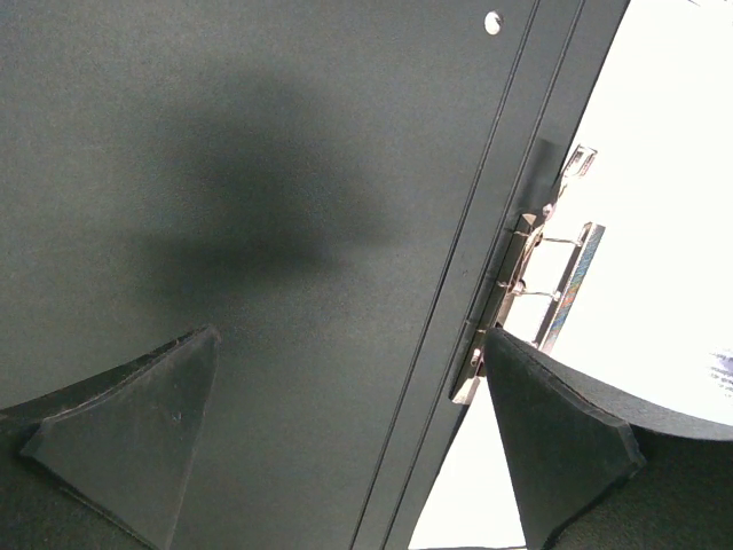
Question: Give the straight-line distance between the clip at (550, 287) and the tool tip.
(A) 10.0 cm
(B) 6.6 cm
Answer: A

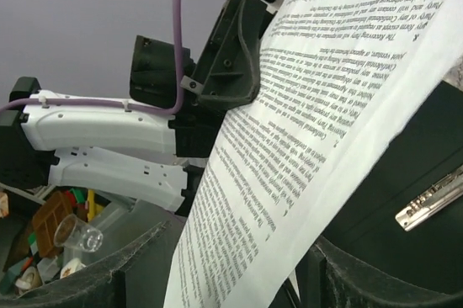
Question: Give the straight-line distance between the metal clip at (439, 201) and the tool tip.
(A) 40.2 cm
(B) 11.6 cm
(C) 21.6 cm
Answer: A

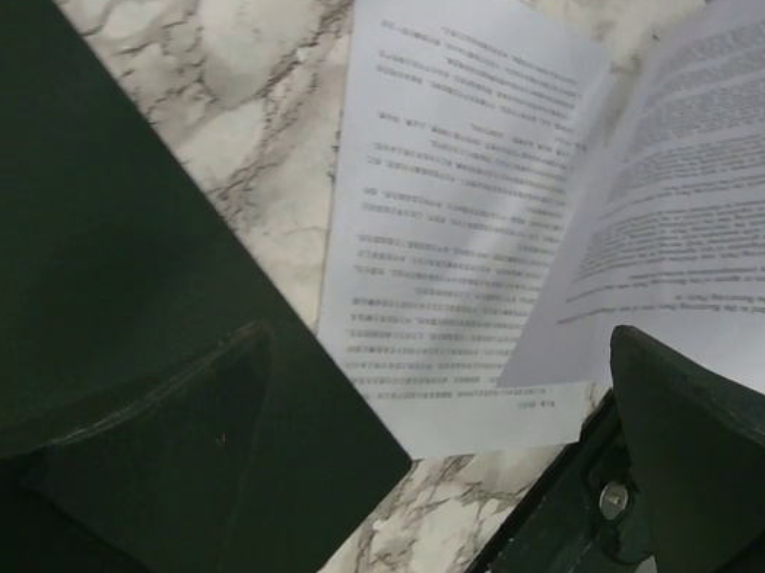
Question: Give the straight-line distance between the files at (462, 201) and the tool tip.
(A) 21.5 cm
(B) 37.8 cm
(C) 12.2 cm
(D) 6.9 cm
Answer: A

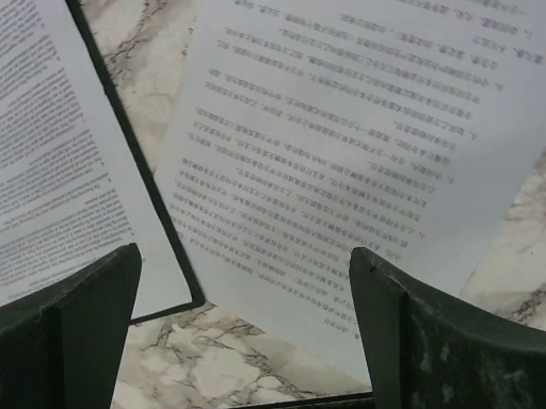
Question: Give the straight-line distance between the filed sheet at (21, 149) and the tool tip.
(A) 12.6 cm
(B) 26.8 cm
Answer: B

